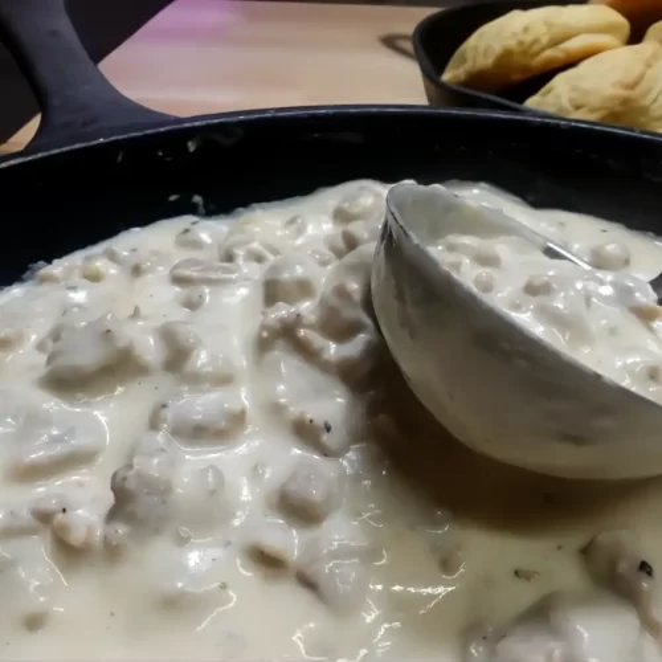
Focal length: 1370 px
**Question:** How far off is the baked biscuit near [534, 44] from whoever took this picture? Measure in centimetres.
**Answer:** 52 centimetres

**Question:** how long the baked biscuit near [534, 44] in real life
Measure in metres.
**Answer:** 0.07 metres

